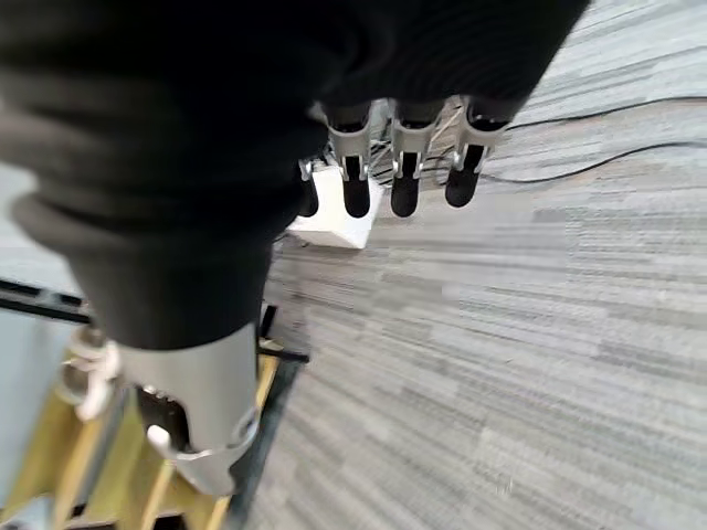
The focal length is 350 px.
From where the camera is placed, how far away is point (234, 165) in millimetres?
56

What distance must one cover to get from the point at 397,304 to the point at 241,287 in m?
0.93

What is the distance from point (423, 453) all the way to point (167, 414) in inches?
30.03

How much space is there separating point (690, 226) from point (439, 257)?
48.1cm

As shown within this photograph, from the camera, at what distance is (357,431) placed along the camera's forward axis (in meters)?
0.88

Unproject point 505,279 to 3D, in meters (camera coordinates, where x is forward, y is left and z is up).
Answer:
(0.782, -0.372, 0.006)

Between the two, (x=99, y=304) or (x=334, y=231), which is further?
(x=334, y=231)

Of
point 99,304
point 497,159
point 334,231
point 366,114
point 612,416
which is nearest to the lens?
point 99,304

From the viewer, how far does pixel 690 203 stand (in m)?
0.60

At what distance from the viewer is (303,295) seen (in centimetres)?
132.2

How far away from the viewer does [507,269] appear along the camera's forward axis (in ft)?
2.60

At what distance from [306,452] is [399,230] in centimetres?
70.9

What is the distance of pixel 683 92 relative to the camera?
685 mm

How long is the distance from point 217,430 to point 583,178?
91.2cm

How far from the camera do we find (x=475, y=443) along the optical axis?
67.8 centimetres

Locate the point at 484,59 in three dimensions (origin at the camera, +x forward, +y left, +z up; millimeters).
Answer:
(68, -28, 43)

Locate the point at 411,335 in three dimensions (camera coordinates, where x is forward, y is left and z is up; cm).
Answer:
(89.2, -18.6, -13.5)

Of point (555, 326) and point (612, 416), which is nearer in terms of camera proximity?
point (612, 416)

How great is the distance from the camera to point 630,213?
2.184ft

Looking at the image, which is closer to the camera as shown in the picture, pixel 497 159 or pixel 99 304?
pixel 99 304

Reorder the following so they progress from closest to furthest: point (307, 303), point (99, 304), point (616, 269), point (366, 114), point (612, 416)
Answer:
point (99, 304) < point (366, 114) < point (612, 416) < point (616, 269) < point (307, 303)

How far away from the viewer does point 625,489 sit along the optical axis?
0.51m
